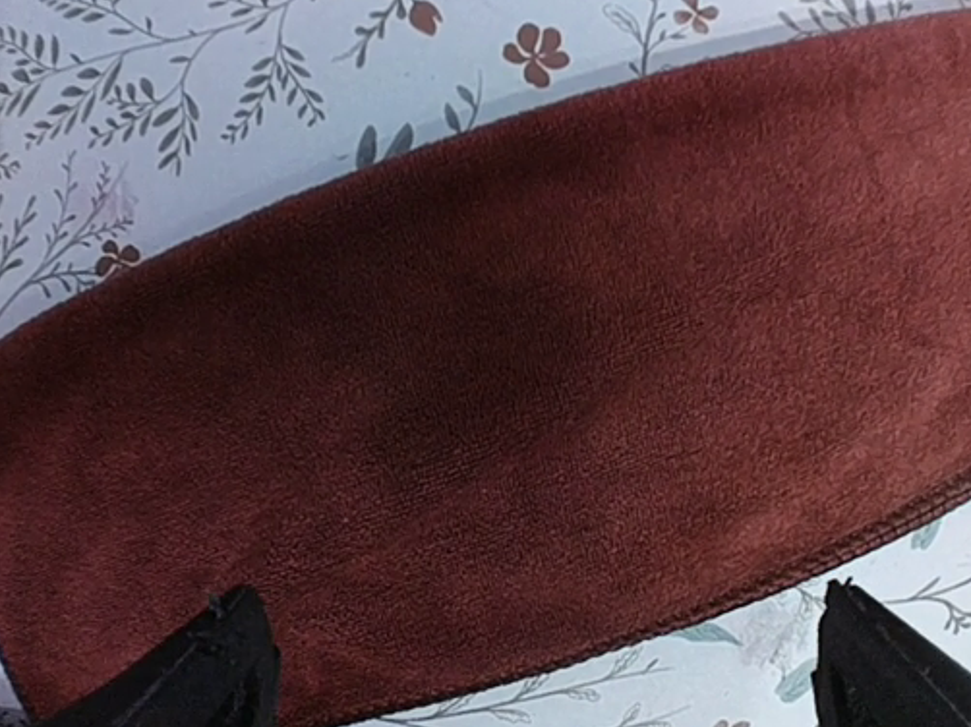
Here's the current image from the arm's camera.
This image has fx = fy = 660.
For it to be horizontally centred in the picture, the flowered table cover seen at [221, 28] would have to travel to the right.
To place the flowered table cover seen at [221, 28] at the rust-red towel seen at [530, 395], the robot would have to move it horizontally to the right in the image.
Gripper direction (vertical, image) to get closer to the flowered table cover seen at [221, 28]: up.
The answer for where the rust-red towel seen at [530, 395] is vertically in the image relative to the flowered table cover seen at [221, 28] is down.
